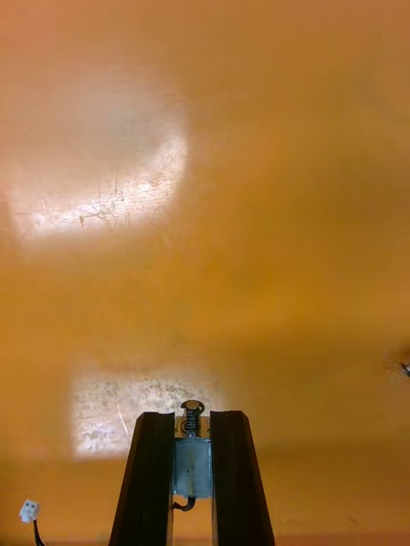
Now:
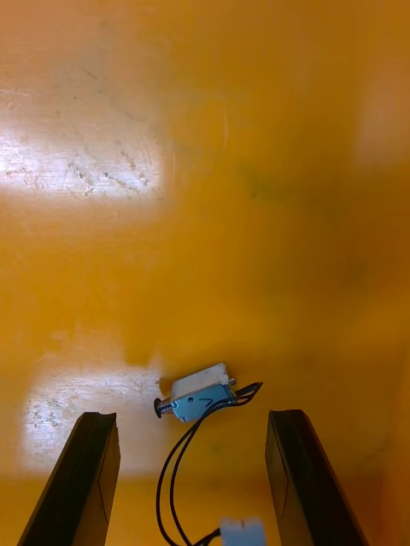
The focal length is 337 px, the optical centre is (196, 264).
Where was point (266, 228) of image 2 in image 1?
out of view
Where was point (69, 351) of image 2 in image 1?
[320, 329]
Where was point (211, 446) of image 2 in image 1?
out of view
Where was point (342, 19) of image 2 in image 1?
out of view
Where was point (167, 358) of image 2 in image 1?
out of view
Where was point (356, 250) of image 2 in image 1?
out of view
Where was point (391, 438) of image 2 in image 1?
out of view
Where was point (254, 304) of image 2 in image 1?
out of view
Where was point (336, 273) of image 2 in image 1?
out of view
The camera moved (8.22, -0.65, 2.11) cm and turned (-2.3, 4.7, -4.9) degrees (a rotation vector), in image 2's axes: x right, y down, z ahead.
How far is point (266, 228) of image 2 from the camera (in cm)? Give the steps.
In image 1: out of view, so can't triangulate
Estimated depth: about 10.6 cm
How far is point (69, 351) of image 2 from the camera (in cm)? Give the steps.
In image 1: (320, 329)
Lens distortion: small
With the camera's turn undone = (320, 329) rotated by (2.3, -4.7, 4.9) degrees = (284, 322)
Disparity in x = 284 - 69 = 215 px
Pixels from centre = 284 - 196 = 88 px
Depth = (focal length * move right - pixels from centre * move ahead) / disparity = (337 * 8.22 - 88 * 2.11) / 215 = (2770.14 - 185.68) / 215 = 2584.46 / 215 = 12.0 cm
